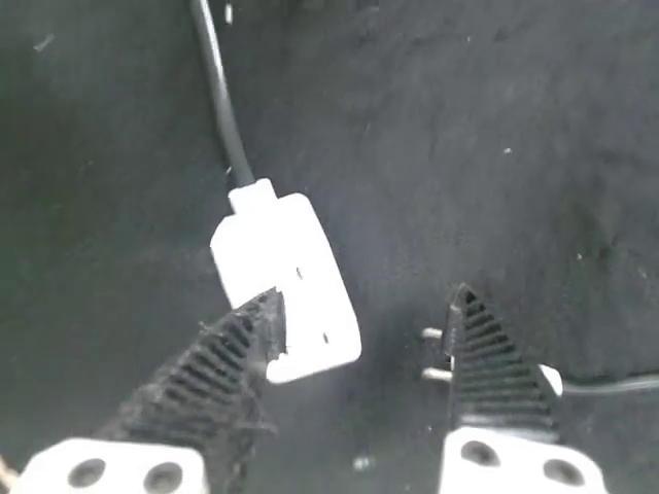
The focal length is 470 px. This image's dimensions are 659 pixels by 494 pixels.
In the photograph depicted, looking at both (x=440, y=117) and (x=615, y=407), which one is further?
(x=615, y=407)

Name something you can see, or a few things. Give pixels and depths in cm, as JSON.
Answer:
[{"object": "two-prong plug", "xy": [439, 373], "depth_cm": 15.8}, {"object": "white outlet socket", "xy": [289, 257], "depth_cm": 14.0}]

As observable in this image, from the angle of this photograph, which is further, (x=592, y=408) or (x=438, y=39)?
(x=592, y=408)

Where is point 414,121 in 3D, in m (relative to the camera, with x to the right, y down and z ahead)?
(0.025, -0.033, 0.131)

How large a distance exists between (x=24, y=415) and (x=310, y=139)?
135mm

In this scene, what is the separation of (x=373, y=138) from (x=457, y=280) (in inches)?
2.06

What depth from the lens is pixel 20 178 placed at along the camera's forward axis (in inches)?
5.24

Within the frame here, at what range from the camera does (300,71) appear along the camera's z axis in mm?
126

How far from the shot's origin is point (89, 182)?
13.4 centimetres

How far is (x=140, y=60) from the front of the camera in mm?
124

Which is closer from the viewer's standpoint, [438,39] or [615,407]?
[438,39]

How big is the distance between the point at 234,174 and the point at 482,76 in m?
0.07

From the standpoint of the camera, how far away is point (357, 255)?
0.14m

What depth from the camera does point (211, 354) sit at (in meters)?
0.10

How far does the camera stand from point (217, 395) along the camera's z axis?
9.2 centimetres

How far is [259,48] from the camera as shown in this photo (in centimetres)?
12.4

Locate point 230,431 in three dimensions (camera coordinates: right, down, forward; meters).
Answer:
(-0.017, 0.035, 0.086)

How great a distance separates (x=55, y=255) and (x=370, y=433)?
0.12m
